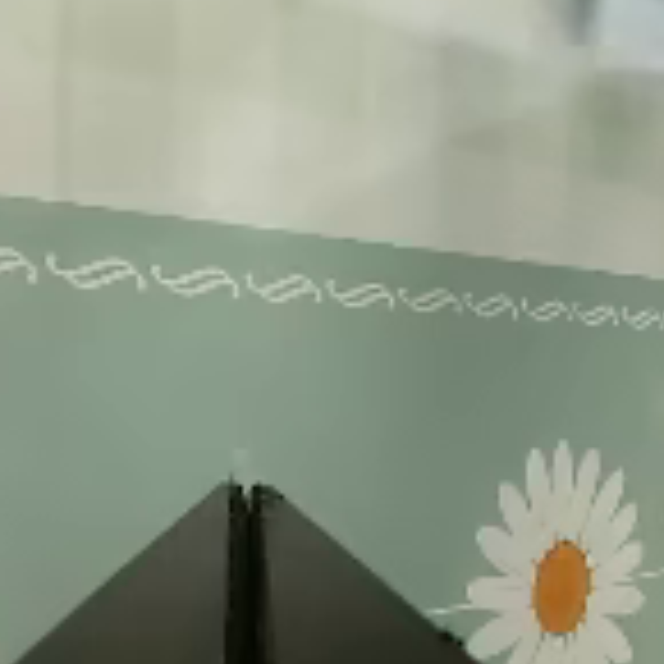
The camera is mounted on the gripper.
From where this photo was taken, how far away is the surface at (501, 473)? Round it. 43 cm.
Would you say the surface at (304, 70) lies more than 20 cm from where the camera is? Yes.
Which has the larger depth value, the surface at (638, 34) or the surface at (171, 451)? The surface at (638, 34).
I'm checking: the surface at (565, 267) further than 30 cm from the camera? Yes.
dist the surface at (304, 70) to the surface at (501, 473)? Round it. 17 cm.
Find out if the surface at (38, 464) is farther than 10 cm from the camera Yes.
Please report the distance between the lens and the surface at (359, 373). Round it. 38 cm.
